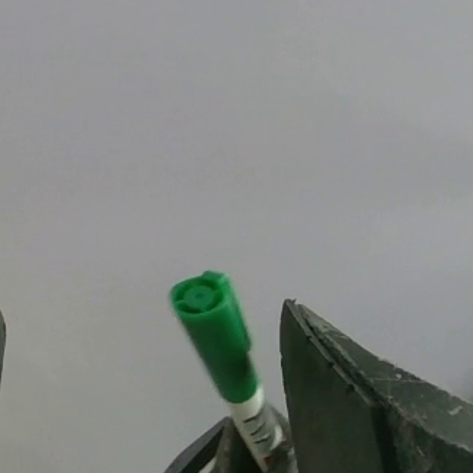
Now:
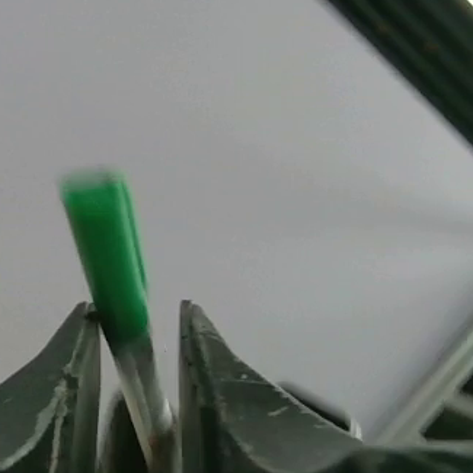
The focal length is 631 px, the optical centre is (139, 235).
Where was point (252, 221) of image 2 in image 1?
[348, 183]
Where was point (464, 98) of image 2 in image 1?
out of view
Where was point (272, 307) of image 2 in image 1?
[371, 270]
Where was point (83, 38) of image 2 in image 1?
[168, 6]
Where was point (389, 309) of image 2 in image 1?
out of view
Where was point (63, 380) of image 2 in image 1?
on the gripper
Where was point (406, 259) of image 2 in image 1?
out of view
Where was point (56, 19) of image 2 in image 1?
out of view
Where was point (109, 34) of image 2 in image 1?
out of view
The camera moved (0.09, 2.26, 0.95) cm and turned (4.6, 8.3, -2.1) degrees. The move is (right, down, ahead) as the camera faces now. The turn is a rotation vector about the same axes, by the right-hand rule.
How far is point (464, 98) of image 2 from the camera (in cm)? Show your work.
Same point in image 1: out of view, so can't triangulate
Estimated depth ≈ 265.9 cm
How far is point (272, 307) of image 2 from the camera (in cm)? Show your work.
Same point in image 1: (371, 270)
Lens distortion: small
Without the rotation = (371, 270) rotated by (-4.6, -8.3, 2.1) degrees = (271, 325)
Disparity in y = 325 - 307 = 18 px
Pixels from centre = 325 - 235 = 90 px
Depth = (focal length × move down - pixels from centre × move ahead) / disparity = (631 × 2.26 - 90 × 0.95) / 18 = (1426.06 - 85.5) / 18 = 1340.56 / 18 = 74.5 cm
